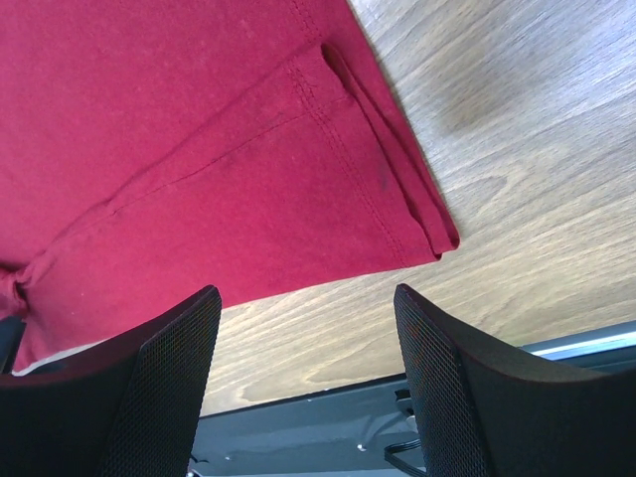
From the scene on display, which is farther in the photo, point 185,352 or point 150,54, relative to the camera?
point 150,54

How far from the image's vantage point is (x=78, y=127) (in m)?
0.26

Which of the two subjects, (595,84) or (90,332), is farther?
(90,332)

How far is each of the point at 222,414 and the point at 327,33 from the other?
44.9cm

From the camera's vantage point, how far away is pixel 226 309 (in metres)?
0.34

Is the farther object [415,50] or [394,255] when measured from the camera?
[394,255]

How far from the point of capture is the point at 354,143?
0.670 feet

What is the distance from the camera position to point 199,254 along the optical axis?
301 millimetres

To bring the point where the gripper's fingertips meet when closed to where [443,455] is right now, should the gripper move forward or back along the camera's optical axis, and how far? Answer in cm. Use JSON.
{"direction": "back", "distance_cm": 6.0}

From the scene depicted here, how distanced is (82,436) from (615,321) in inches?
10.36

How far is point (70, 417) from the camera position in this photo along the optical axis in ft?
0.20

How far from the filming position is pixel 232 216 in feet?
0.87

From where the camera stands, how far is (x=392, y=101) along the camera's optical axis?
187mm

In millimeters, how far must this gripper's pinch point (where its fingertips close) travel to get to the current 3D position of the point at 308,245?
111

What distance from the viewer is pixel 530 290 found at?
0.748ft

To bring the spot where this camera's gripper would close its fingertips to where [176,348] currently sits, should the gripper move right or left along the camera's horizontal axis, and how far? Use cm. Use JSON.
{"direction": "left", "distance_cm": 3.2}

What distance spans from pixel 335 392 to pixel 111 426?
31.4cm

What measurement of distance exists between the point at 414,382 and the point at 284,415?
34.3 cm

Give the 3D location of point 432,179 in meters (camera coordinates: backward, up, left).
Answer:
(-0.206, 0.032, -0.059)

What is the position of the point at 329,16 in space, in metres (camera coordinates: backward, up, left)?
(-0.173, 0.100, -0.004)

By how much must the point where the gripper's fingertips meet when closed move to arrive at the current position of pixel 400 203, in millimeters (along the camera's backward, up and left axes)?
(-64, 40, -50)

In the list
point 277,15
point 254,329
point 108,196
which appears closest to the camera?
point 277,15

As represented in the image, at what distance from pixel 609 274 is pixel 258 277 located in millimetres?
219

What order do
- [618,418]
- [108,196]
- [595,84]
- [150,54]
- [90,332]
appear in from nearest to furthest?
[618,418] → [595,84] → [150,54] → [108,196] → [90,332]

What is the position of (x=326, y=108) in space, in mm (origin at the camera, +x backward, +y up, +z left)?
(-197, 67, -3)

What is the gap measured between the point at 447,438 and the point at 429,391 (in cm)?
1.5

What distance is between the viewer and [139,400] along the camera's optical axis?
3.26 inches
